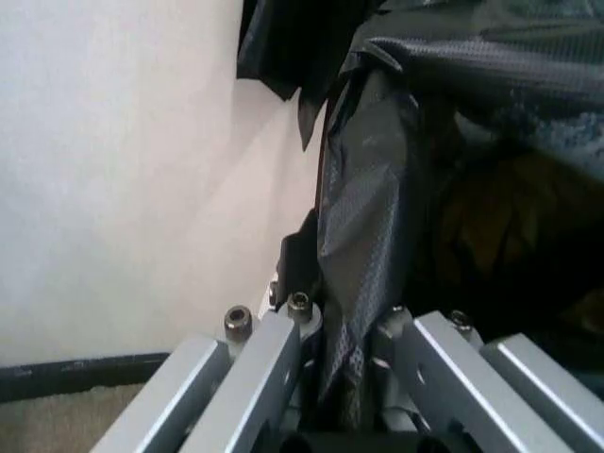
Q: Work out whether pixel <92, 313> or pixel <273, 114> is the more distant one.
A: Pixel <92, 313>.
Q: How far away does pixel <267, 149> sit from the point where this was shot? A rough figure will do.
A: 15 in.
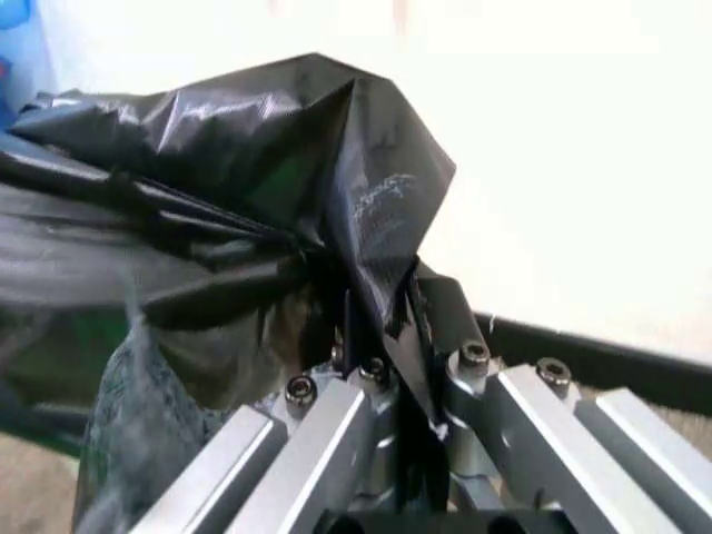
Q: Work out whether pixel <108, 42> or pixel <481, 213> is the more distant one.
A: Pixel <108, 42>.
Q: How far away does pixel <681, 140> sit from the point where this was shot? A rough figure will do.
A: 13 in.
